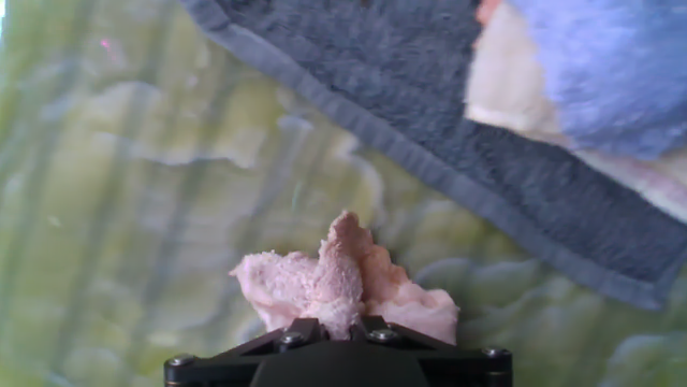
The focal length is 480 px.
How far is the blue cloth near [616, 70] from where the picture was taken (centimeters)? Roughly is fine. 18 cm.
